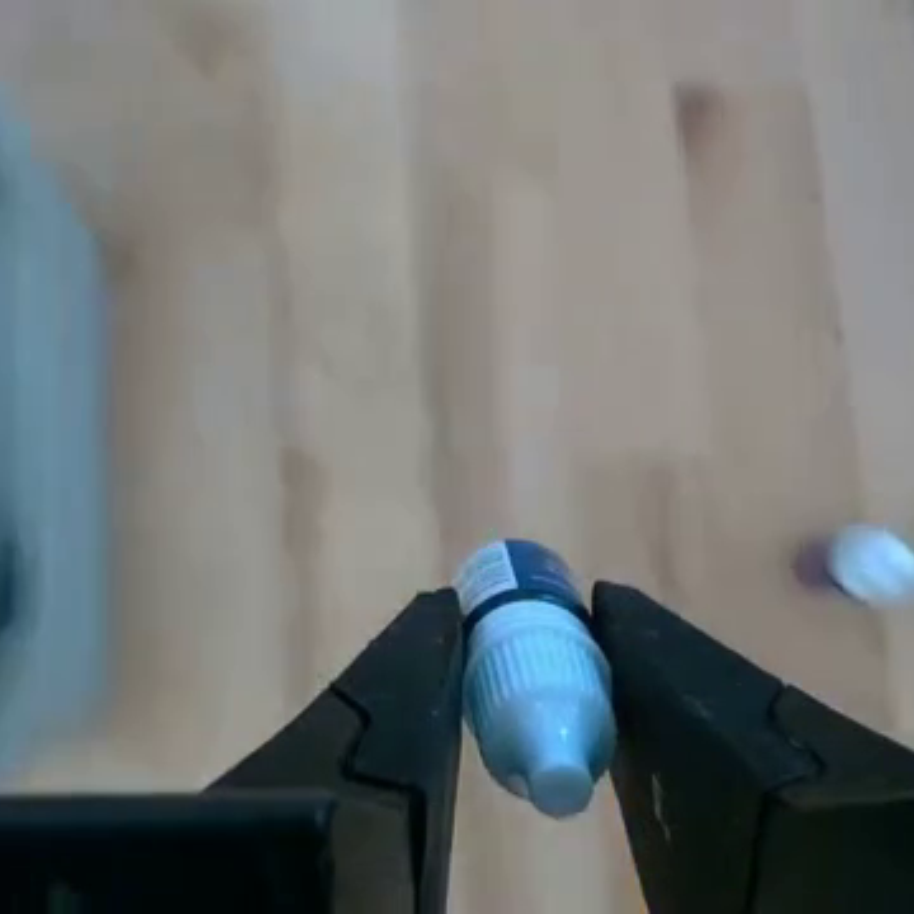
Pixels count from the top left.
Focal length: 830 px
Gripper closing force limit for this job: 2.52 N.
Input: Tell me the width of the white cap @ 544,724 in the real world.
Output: Best guess: 0.014 metres.
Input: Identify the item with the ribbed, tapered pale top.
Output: It is a small bottle with a dark label and a pale, tapered cap.
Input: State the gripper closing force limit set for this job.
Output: 2.52 N
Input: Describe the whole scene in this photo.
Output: Two dark gripper fingers hold a small bottle with a ribbed, pale cap and a dark label above a light wooden surface. A blurry pale blue-grey object sits along the left edge, and a small object with a white end and a dark purplish end lies on the right.
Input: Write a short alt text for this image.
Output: A black gripper grasps a small dropper-style bottle over a blurred wood surface.
